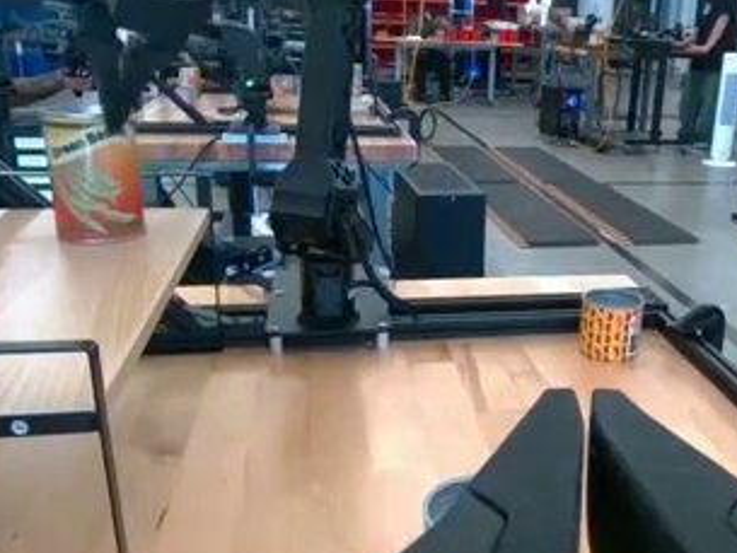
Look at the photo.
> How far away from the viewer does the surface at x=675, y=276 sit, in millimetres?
3628 mm
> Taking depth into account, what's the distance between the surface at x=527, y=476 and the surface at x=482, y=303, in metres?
0.843 m
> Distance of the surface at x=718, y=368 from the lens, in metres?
0.719 m
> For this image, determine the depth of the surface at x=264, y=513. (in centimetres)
55.6 cm
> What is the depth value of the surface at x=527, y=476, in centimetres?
7.6 cm
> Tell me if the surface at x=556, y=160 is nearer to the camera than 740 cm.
Yes
